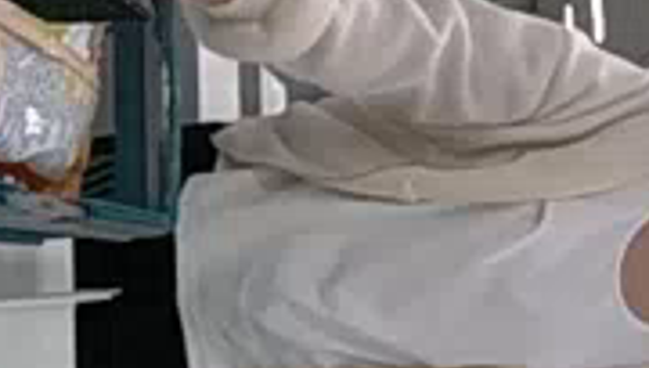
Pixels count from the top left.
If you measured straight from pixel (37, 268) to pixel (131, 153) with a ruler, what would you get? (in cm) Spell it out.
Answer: Nineteen centimetres.
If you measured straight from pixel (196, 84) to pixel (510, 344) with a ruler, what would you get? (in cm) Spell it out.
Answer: Two hundred sixty-five centimetres.
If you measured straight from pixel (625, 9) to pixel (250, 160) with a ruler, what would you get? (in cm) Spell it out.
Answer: Seven hundred twenty-four centimetres.
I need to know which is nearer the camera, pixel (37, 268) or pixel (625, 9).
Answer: Pixel (37, 268).
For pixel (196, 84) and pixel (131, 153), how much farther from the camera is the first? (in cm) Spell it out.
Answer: Two hundred seventy-five centimetres.
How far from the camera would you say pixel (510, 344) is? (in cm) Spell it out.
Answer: Eighty-two centimetres.
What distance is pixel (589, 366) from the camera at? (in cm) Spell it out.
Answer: Eighty-four centimetres.
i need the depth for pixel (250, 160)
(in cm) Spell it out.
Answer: Eighty-eight centimetres.
